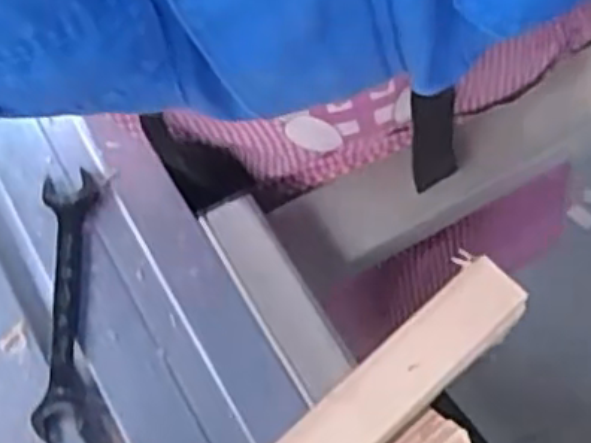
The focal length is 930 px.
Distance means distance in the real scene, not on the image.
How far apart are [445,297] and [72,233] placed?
23.7cm

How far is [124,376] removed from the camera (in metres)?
0.554

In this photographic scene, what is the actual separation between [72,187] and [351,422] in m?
0.241

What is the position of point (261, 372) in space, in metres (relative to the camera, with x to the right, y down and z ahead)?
(-0.021, 0.091, 0.562)

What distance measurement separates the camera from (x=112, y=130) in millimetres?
626

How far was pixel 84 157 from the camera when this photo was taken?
2.021ft

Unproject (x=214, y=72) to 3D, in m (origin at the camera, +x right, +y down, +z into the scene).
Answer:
(-0.026, -0.048, 0.297)

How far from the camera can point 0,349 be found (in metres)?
0.558

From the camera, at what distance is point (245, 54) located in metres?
0.291

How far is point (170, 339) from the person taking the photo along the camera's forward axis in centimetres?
56.6

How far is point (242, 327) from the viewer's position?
0.575 meters

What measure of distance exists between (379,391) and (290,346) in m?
0.077

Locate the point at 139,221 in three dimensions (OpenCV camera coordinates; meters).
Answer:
(-0.101, 0.000, 0.600)

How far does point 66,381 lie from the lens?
0.549 m

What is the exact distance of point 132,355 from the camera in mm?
560

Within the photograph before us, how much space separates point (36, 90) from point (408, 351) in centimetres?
29.2

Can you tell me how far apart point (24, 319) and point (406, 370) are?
9.21 inches
